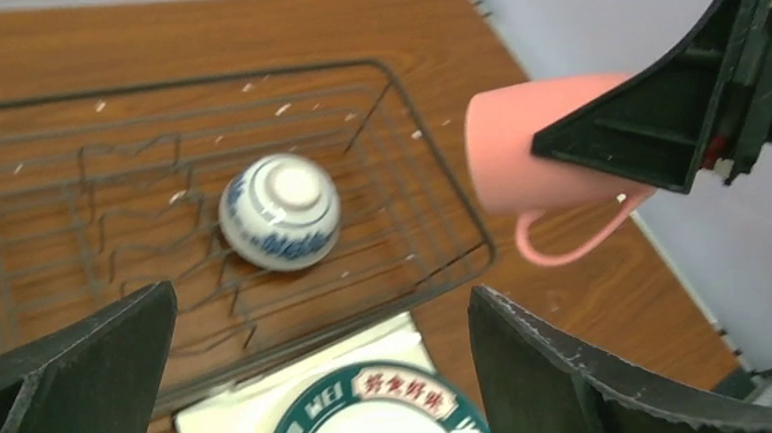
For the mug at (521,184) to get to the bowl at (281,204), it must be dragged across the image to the left.
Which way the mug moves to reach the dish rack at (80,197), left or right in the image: left.
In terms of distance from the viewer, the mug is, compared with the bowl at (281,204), closer.
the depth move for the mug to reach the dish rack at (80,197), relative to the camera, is farther
